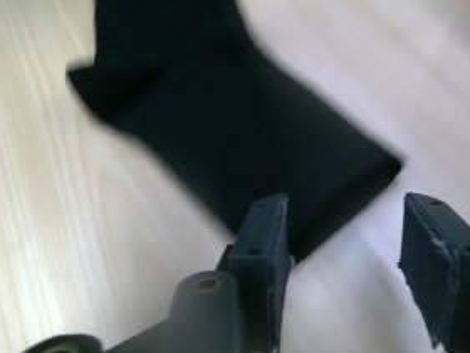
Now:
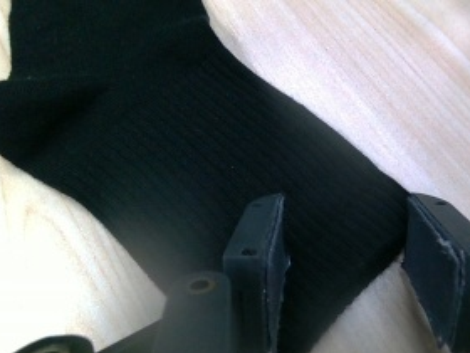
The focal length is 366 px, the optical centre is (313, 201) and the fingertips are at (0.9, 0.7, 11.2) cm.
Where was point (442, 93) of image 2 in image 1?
[419, 85]
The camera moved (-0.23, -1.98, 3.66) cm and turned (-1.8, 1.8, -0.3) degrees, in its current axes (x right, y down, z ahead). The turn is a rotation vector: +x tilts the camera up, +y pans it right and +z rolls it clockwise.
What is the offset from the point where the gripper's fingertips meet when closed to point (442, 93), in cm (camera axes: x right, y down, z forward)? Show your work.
Same point in image 1: (419, 85)
Lens distortion: small
Corrected for the turn = (419, 85) rotated by (1.8, -1.8, 0.3) degrees = (408, 74)
Parallax in x = 408 - 442 = -34 px
Pixels from centre = 408 - 313 = 95 px
Depth = (focal length · move right - pixels from centre · move ahead) / parallax = (366 · (-0.23) - 95 · 3.66) / (-34) = (-84.18 - 347.7) / (-34) = -431.88 / (-34) = 12.7 cm
Right of the camera = (x - centre x) · depth / focal length = (442 - 313) · 12.7 / 366 = 4.5 cm
Down from the camera = (y - centre y) · depth / focal length = (93 - 201) · 12.7 / 366 = -3.7 cm
From the fingertips = (right, down, depth) - fingertips = (4.5, -3.7, 12.7) - (0.9, 0.7, 11.2) = (3.6, -4.4, 1.5) cm
Between the fingers? no
